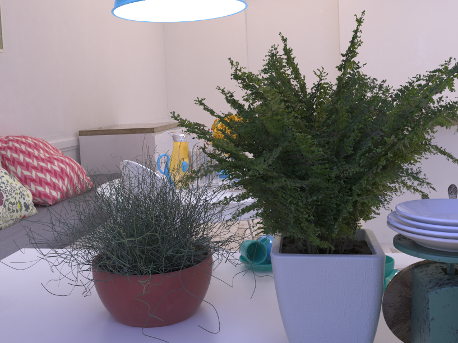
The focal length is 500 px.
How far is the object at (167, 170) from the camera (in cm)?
248.0
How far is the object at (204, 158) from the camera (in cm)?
246.8
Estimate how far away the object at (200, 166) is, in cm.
225.5
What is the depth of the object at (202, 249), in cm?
124.7
